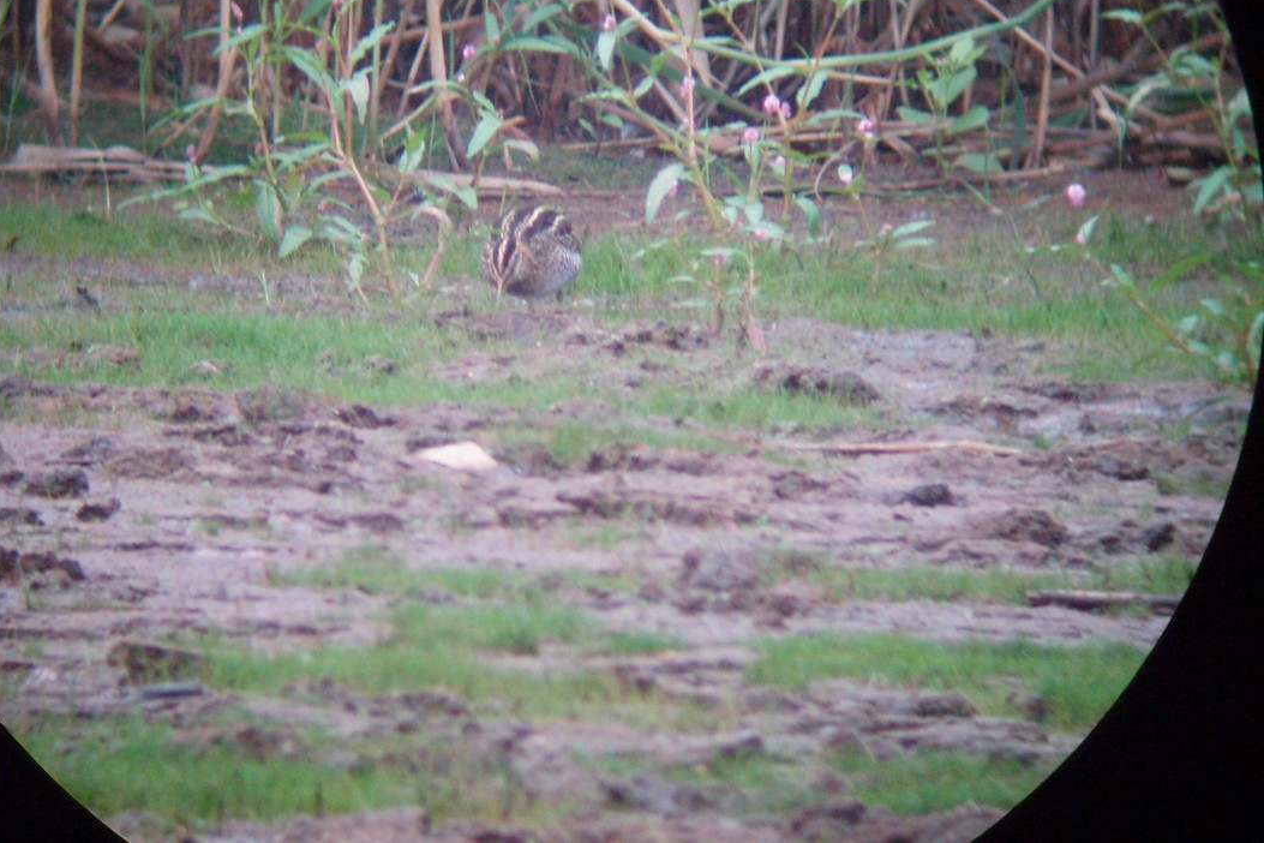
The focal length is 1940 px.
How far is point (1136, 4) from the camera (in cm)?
222.5
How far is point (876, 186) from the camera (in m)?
2.41
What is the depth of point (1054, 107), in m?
2.35
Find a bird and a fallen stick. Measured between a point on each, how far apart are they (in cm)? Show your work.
Bird: pixel (531, 252), depth ≈ 232.1 cm
Fallen stick: pixel (898, 448), depth ≈ 203.6 cm
Offset across the image ≈ 44.3 cm
Depth offset = 232.1 − 203.6 = 28.5 cm
Distance = √(offset across the image² + depth offset²) = √(44.3² + 28.5²) = 52.7 cm
